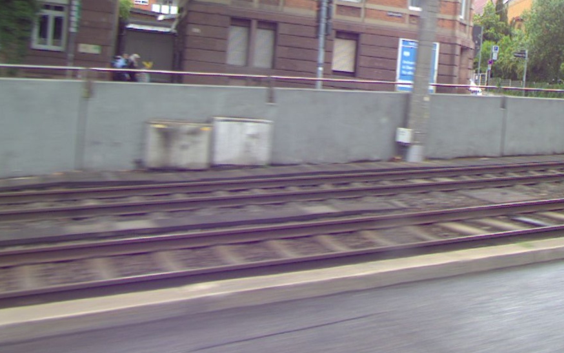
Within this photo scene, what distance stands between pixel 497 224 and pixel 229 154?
5.61 metres

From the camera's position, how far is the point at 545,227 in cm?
777

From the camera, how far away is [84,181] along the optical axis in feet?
34.9

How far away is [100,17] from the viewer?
23532 millimetres

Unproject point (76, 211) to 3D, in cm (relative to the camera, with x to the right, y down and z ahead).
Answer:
(-258, 40, 847)

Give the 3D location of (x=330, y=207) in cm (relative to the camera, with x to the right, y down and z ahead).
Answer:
(68, 41, 889)

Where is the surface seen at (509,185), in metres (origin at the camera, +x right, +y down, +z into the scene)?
(3.96, 0.17, 10.78)

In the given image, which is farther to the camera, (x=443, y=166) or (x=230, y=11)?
(x=230, y=11)

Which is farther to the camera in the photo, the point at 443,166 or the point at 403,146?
the point at 403,146

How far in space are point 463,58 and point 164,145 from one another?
19963mm

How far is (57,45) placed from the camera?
77.6ft

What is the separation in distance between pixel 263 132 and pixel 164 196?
301 cm

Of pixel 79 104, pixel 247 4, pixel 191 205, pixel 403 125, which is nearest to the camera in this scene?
pixel 191 205

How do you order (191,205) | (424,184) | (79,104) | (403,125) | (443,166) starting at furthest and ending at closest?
(403,125) → (443,166) → (79,104) → (424,184) → (191,205)

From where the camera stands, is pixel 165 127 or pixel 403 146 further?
pixel 403 146

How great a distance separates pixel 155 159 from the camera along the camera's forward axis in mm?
11737

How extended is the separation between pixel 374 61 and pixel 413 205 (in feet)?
58.0

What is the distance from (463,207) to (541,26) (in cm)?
4836

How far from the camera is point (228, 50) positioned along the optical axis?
24920 mm

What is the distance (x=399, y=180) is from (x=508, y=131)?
657 centimetres

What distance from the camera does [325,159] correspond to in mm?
13210

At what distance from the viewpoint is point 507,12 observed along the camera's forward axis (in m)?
73.5

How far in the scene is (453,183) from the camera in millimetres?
10772
